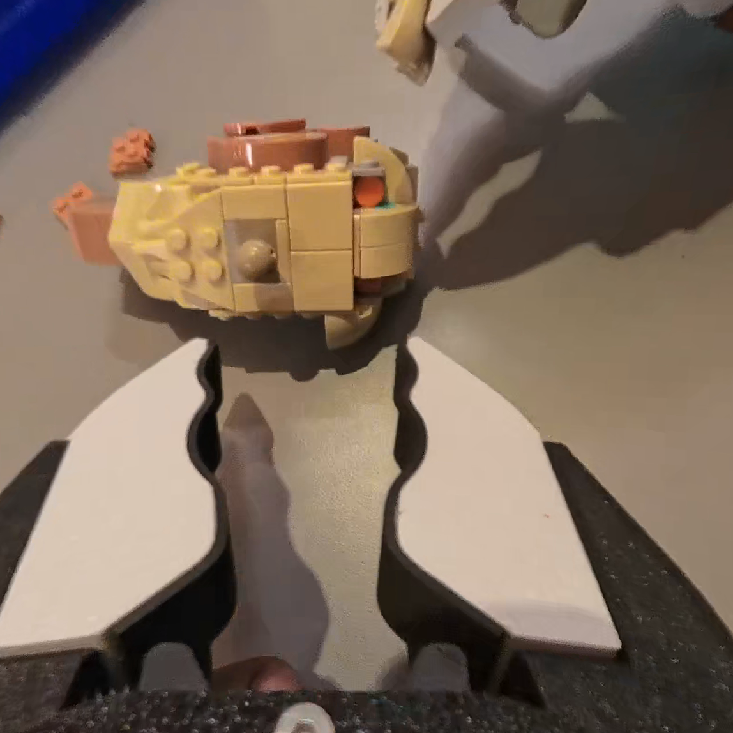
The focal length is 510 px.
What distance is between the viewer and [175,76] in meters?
0.22

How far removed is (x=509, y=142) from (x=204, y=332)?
125mm

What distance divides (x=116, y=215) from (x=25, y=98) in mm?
148

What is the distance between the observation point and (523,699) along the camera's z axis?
61 millimetres

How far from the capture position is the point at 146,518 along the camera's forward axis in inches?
2.84

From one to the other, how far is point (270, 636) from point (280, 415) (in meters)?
0.06

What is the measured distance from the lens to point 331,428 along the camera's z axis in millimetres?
157

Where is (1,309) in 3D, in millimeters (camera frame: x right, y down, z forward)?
(-143, -22, 186)

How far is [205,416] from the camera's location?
0.10m

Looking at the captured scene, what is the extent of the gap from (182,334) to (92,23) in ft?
0.59

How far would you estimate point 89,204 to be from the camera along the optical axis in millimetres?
155

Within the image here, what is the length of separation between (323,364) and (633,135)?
128 millimetres

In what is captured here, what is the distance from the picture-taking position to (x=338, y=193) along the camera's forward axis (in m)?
0.12

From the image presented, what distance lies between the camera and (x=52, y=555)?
0.07 meters

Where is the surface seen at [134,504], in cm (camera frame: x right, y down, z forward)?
(-3.6, 2.1, 7.4)

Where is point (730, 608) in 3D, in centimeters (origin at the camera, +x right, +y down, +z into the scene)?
(8.6, 5.9, 13.2)

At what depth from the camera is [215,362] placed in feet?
0.38

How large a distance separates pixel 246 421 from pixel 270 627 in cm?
6.1
